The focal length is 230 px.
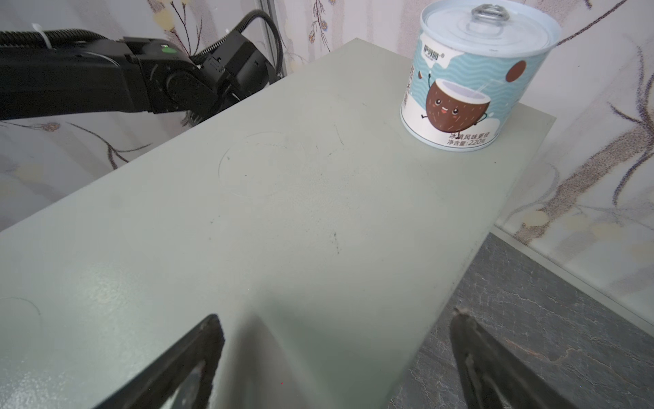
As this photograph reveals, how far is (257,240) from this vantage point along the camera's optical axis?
0.434ft

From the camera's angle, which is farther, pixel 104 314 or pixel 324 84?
pixel 324 84

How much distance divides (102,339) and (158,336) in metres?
0.026

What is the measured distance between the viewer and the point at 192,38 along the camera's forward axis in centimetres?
58.0

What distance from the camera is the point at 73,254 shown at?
0.427 feet

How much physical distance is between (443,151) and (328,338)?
0.136 metres

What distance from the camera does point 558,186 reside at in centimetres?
42.2

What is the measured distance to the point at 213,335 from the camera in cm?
8.9

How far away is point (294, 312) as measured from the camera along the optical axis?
0.362 feet

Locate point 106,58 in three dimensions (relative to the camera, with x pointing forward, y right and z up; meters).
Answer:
(0.223, -0.222, 0.124)

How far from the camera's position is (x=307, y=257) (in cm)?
12.5

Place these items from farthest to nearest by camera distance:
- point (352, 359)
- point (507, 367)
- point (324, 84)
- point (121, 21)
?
point (121, 21) > point (324, 84) > point (352, 359) > point (507, 367)

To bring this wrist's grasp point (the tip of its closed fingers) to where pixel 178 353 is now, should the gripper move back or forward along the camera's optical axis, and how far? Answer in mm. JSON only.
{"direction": "back", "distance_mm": 24}

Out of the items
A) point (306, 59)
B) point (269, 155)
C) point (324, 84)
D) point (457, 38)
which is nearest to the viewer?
point (457, 38)

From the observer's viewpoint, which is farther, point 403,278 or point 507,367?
point 403,278

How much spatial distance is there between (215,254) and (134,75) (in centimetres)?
23.4

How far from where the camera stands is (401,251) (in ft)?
0.412

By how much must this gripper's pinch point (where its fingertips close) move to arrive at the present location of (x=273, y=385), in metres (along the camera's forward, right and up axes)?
(0.001, -0.025, -0.022)

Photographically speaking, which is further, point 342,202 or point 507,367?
point 342,202

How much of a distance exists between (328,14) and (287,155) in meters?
0.543

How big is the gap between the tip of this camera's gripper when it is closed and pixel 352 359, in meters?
0.017

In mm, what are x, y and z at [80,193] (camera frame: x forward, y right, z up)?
(155, -172, 2)

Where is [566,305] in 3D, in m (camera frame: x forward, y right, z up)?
(0.430, 0.429, -0.192)

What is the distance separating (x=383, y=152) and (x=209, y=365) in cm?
14.6

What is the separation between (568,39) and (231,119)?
1.469 feet

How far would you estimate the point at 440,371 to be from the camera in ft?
1.245

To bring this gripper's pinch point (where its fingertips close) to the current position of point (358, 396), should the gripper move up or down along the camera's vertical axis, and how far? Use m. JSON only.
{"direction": "down", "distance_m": 0.024}
